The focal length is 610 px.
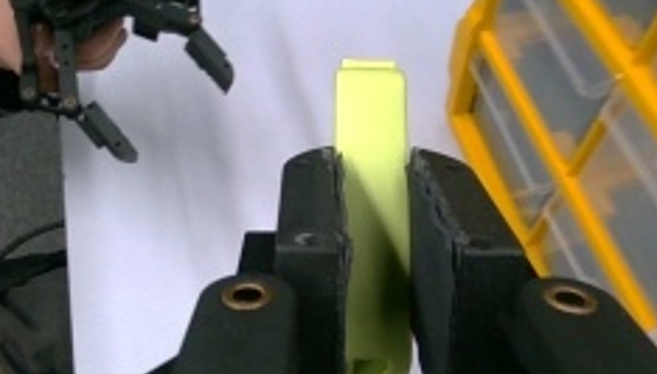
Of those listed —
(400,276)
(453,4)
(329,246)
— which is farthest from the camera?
(453,4)

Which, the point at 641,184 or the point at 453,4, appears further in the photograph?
the point at 453,4

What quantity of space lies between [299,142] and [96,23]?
0.659 feet

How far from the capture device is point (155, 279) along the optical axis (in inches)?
18.15

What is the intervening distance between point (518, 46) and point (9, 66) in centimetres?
32.6

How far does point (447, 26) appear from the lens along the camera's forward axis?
578 millimetres

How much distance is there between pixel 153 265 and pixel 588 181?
310mm

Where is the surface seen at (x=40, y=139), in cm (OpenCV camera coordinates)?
(-62.0, -10.3, 129.1)

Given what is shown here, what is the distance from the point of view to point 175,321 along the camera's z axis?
445mm

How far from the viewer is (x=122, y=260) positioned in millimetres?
469

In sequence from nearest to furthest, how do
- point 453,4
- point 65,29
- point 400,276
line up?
point 400,276
point 65,29
point 453,4

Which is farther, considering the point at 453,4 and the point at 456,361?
the point at 453,4

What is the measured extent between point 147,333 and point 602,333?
16.47 inches

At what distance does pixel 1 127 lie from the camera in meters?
1.310

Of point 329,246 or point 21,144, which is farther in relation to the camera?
point 21,144

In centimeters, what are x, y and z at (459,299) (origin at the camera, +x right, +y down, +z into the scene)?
(1.5, 1.3, 7.2)

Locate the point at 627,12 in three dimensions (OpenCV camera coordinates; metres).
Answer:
(0.136, -0.079, 0.276)

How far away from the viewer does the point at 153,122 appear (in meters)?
0.531

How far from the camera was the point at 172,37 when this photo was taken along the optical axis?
0.580m

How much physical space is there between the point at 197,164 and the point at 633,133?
0.337 metres

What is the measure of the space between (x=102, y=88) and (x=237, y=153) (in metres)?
0.150

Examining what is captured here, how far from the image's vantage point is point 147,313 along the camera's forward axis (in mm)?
448

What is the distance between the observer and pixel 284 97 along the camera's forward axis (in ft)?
1.776
